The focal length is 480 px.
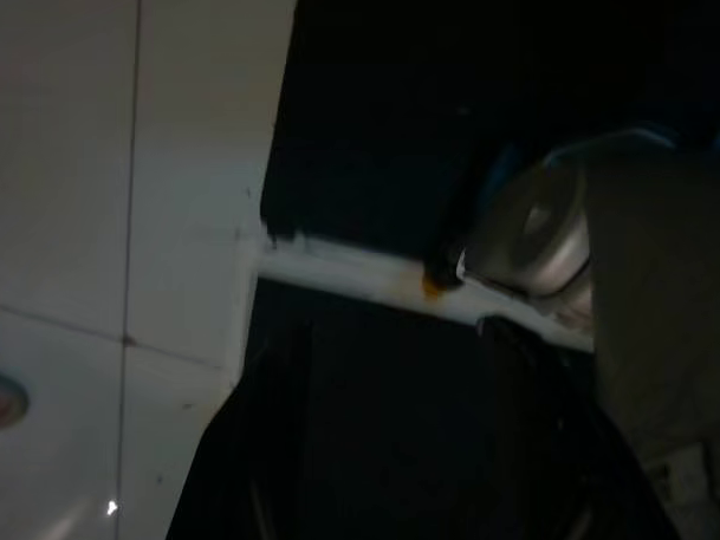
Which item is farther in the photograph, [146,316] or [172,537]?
[146,316]

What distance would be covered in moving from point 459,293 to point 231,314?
307 mm

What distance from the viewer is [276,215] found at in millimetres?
591

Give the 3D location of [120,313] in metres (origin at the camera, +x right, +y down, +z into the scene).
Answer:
(-0.353, 0.064, 0.710)

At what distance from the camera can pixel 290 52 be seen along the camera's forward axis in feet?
1.702

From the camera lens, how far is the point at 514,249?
0.276 metres

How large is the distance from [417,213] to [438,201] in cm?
2.7

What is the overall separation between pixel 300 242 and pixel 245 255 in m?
0.077

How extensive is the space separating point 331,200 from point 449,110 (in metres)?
0.167

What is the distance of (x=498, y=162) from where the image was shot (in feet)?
1.690

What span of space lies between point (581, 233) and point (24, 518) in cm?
111.3

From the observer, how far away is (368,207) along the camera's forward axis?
566 mm

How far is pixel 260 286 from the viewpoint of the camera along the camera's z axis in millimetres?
638

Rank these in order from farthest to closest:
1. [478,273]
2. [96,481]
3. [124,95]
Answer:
[96,481] → [124,95] → [478,273]

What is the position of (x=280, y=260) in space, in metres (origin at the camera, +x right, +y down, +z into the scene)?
(-0.100, -0.012, 0.612)

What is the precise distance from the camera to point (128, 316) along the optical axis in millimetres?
708

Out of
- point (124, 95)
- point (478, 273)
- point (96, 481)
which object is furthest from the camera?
point (96, 481)

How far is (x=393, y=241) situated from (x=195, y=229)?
256 mm

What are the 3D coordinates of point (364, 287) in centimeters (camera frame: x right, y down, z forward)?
(0.6, 2.2, 60.0)

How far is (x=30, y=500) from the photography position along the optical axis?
0.886 meters

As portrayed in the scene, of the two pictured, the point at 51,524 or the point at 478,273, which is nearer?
the point at 478,273

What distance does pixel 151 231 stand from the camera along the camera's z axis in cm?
64.0
